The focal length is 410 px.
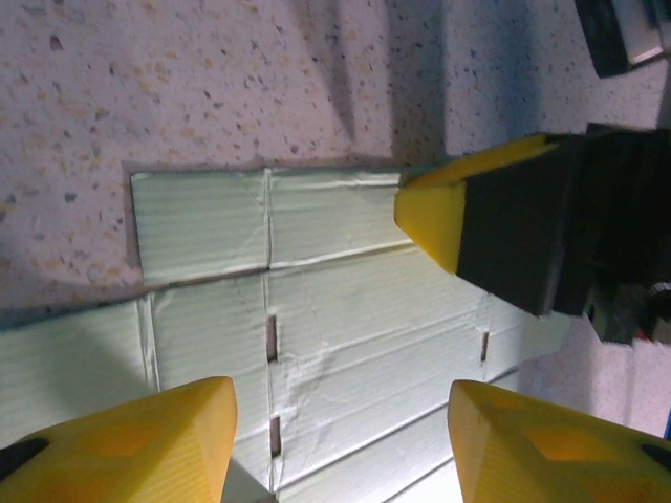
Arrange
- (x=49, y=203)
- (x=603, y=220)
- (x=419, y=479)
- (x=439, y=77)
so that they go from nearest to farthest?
(x=49, y=203) < (x=603, y=220) < (x=439, y=77) < (x=419, y=479)

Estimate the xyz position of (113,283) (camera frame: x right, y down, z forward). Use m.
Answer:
(-0.069, 0.010, 0.126)

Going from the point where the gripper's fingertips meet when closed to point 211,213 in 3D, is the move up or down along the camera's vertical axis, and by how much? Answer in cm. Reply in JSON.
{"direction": "up", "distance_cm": 4.7}

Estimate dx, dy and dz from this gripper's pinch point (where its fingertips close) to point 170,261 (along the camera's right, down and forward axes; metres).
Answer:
(-0.056, -0.031, 0.041)

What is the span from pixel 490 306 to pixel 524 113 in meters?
0.115

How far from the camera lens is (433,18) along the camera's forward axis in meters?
0.178

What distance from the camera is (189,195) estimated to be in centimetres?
13.4

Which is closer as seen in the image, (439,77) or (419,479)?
(439,77)

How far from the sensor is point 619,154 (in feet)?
0.410

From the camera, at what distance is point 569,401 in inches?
13.92

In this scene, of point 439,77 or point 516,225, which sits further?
point 439,77

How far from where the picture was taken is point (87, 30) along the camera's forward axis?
0.109 metres

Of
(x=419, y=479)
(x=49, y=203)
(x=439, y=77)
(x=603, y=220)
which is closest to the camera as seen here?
(x=49, y=203)

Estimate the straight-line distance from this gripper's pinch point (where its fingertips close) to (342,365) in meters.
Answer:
0.097

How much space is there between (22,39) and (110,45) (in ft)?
0.065

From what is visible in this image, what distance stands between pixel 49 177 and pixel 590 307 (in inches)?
7.05

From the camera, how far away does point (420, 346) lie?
0.717 ft

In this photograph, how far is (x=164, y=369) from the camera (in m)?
0.140

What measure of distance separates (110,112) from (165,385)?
0.090m

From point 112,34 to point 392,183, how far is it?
0.117m

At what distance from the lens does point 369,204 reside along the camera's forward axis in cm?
17.9

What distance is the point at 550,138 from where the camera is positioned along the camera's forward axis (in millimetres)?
167

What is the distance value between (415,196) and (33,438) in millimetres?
133

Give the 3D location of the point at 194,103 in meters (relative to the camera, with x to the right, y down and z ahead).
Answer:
(-0.045, -0.047, 0.129)

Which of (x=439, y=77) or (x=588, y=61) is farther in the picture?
(x=588, y=61)

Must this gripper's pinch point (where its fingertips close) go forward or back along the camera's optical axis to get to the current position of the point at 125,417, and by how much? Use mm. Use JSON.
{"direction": "back", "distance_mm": 22}

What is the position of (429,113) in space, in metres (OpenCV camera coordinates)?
(0.043, -0.063, 0.188)
